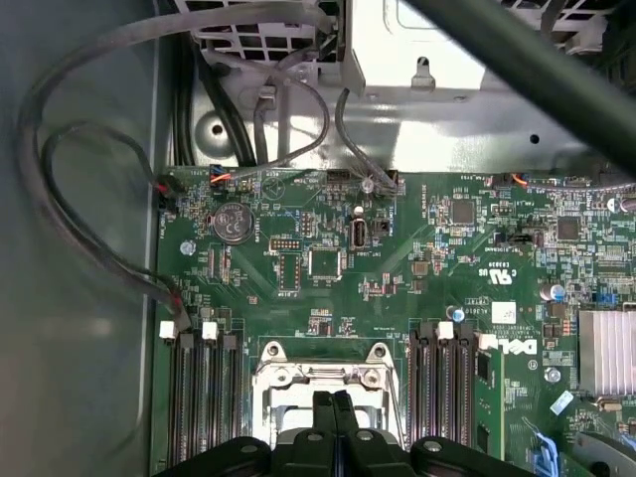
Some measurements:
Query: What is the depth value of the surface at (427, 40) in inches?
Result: ~5.1 inches
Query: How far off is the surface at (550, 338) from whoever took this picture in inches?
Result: ~8.2 inches
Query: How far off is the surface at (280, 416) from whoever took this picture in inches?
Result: ~7.8 inches
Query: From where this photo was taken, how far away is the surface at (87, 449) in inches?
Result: ~6.0 inches
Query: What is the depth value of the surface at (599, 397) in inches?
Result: ~8.1 inches
